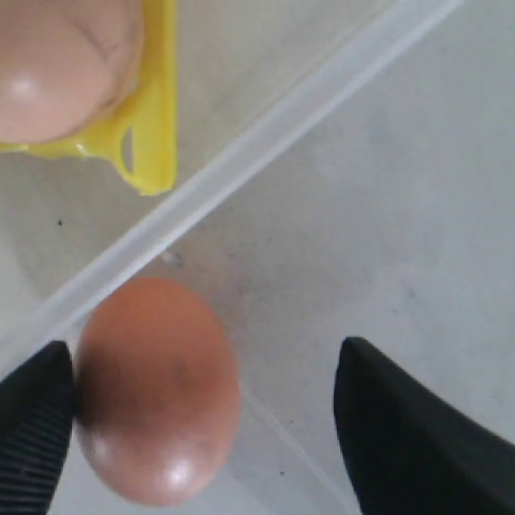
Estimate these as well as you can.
* **the yellow tray located at (146,117) position wrt fingertips:** left by 1.2 centimetres, up by 5.7 centimetres and forward by 0.8 centimetres
* **fingertips to the brown egg located at (19,72):** left by 2.9 centimetres, up by 6.7 centimetres and back by 1.5 centimetres
